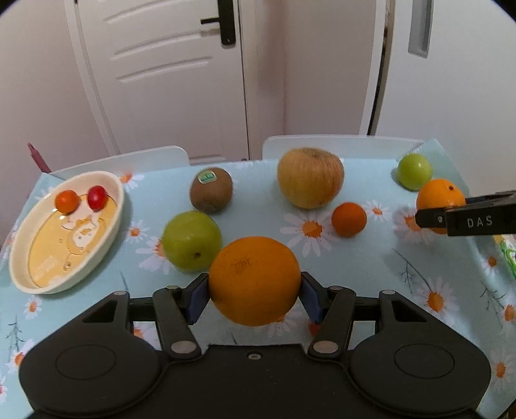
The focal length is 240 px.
Judging by true size rather than image size, which is smaller: the small orange at pixel 348,217 or the orange fruit at pixel 255,275?
=> the small orange
In the wrist camera image, does the light blue daisy cloth at pixel 447,291 need to be moved right or left to be at the small orange at pixel 348,217?
=> left
Consider the light blue daisy cloth at pixel 447,291. Is the kiwi at pixel 212,185 to its right or its left in the image?
=> left
If the robot picked up the light blue daisy cloth at pixel 447,291, which horizontal direction would it need to carry it to reach the orange fruit at pixel 255,275?
=> left
depth check: moving the orange fruit at pixel 255,275 to the kiwi at pixel 212,185, does it go closer to the camera or farther from it?
=> farther
Quick one: in the image, is the green round fruit at pixel 414,172 right of the orange fruit at pixel 255,275 or left of it?
=> right
With the light blue daisy cloth at pixel 447,291 as the reference, is the small orange at pixel 348,217 down or up on screen?
=> up
